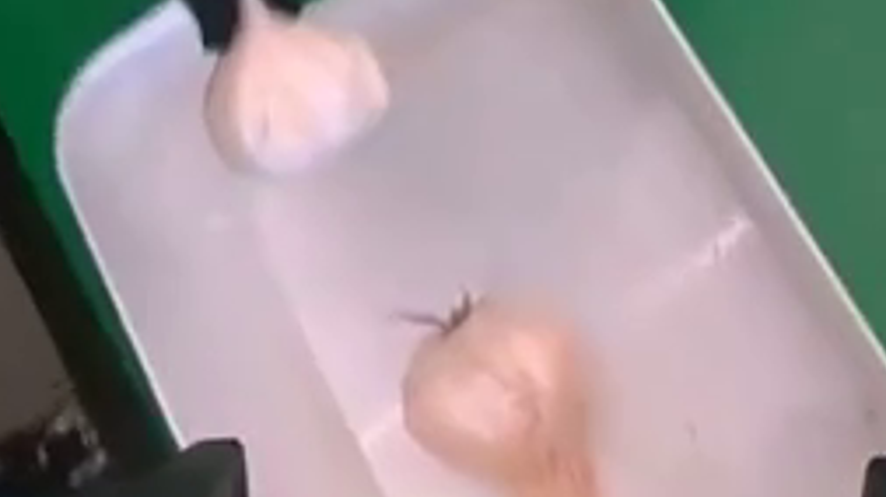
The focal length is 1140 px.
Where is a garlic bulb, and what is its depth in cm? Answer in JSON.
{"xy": [288, 89], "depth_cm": 20.1}
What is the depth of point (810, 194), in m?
0.289
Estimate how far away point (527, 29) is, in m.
0.310
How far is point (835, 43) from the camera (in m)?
0.291
